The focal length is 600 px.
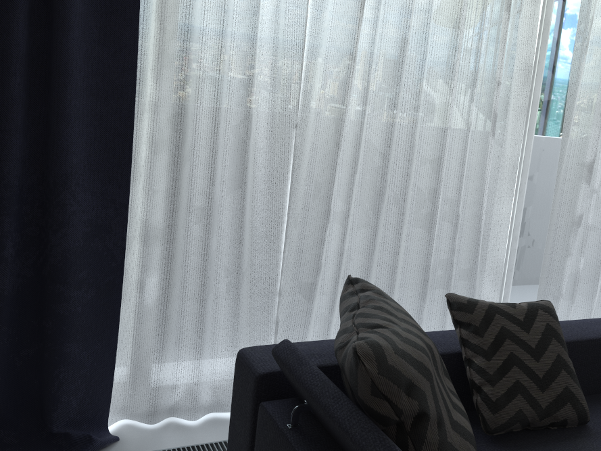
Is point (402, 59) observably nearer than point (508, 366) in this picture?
No

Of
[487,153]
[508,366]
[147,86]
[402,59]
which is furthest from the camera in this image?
[487,153]

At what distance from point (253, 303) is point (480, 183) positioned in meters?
1.10

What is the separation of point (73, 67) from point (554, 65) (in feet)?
7.37

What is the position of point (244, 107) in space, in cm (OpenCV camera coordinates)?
(-20, -41, 205)

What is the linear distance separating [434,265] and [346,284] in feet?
3.42

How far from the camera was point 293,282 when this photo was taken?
7.72ft

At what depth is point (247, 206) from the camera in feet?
7.09

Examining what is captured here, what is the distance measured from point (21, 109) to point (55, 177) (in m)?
0.22

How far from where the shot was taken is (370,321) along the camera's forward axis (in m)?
1.41

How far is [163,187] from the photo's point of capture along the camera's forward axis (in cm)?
202

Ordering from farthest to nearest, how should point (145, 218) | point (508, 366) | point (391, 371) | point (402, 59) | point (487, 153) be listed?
point (487, 153), point (402, 59), point (145, 218), point (508, 366), point (391, 371)

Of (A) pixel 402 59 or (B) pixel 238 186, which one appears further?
(A) pixel 402 59

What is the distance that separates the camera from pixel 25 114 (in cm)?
176

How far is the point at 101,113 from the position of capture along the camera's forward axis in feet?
6.04

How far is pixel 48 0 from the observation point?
173 cm

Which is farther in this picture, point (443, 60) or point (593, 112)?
point (593, 112)

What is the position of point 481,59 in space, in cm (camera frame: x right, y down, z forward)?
(77, -70, 251)

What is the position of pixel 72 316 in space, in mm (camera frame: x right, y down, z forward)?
(-727, 287, 1919)

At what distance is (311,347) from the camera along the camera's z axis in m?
1.77

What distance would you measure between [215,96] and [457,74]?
1008 mm

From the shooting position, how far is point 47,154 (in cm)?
181

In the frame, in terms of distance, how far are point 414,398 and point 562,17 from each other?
2.32 meters
